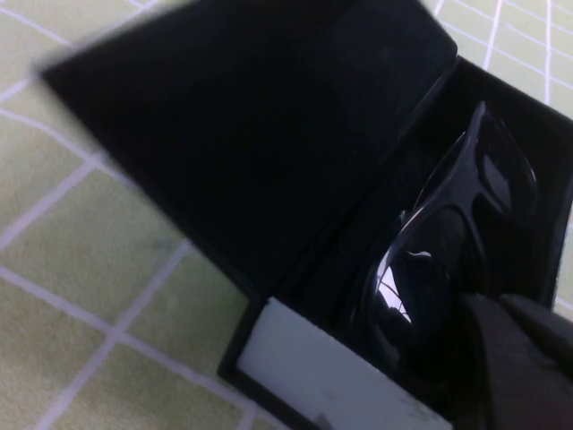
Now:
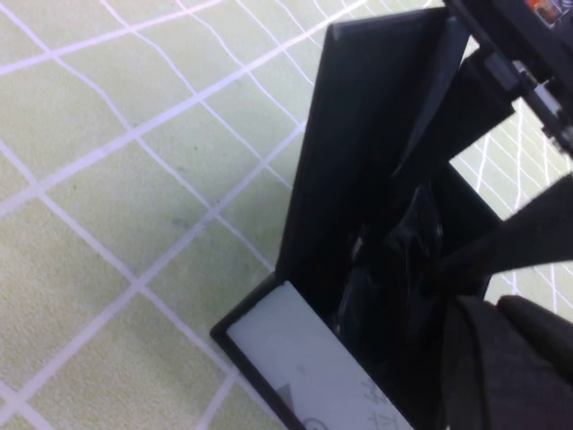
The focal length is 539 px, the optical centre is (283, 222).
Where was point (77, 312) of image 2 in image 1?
[42, 388]
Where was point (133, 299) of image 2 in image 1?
[111, 353]
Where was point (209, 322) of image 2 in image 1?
[213, 354]
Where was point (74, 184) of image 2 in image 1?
[25, 240]
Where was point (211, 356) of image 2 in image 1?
[220, 394]
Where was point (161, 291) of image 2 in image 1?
[146, 333]
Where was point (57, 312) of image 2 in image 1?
[17, 394]
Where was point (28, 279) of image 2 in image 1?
out of view
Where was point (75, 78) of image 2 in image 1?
[17, 122]
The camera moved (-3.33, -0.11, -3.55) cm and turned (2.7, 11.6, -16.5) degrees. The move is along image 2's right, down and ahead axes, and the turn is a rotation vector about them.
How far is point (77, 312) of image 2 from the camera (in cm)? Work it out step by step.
Same point in image 1: (42, 388)
Lens distortion: small
Corrected for the turn = (42, 388) rotated by (-2.7, -11.6, 16.5) degrees = (-157, 336)
Disparity in x = -157 - 77 = -234 px
Pixels from centre = -157 - 283 = -440 px
Depth = (focal length · move right - pixels from centre · move ahead) / disparity = (539 · (-3.33) - (-440) · (-3.55)) / (-234) = (-1794.87 - 1562) / (-234) = -3356.87 / (-234) = 14.3 cm
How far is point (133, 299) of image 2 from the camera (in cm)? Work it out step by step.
Same point in image 1: (111, 353)
Lens distortion: small
Corrected for the turn = (111, 353) rotated by (-2.7, -11.6, 16.5) degrees = (-60, 317)
Disparity in x = -60 - 133 = -193 px
Pixels from centre = -60 - 283 = -343 px
Depth = (focal length · move right - pixels from centre · move ahead) / disparity = (539 · (-3.33) - (-343) · (-3.55)) / (-193) = (-1794.87 - 1217.65) / (-193) = -3012.52 / (-193) = 15.6 cm
